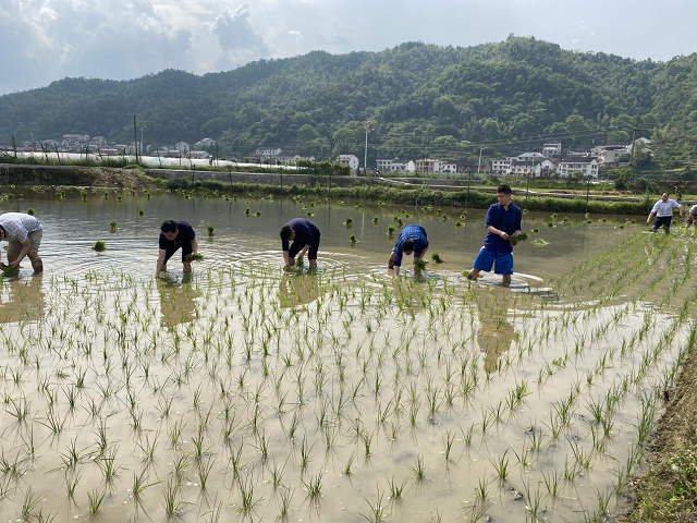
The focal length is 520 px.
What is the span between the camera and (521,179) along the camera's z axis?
5031cm

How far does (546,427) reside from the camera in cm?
386

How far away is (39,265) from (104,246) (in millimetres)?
2547

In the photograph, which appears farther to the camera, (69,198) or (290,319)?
(69,198)

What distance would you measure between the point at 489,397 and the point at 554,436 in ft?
2.40

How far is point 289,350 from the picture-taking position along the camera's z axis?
5332 millimetres

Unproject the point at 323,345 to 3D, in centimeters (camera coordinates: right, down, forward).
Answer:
(-26, 90, 552)

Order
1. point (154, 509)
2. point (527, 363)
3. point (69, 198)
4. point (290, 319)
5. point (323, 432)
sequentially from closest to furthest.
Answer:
point (154, 509) → point (323, 432) → point (527, 363) → point (290, 319) → point (69, 198)

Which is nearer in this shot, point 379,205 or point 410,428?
point 410,428

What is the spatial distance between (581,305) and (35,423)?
682 centimetres

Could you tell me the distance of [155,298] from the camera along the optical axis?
7.46 m

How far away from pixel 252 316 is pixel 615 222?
21.7 meters

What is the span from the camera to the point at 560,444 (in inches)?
143

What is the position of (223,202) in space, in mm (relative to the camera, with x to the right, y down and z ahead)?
(-7005, -3334, 28953)

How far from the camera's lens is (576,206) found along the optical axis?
2770cm

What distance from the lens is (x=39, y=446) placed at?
3.46 metres

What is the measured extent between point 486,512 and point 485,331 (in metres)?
3.41

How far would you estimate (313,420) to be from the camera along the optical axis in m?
3.90

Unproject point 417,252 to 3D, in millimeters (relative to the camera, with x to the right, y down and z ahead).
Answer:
(1253, -168, 9336)

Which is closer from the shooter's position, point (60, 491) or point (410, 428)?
point (60, 491)

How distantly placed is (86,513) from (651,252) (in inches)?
538

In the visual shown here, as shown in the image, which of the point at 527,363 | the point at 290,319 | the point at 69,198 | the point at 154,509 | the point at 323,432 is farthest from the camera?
the point at 69,198

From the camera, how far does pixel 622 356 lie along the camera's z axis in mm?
5395
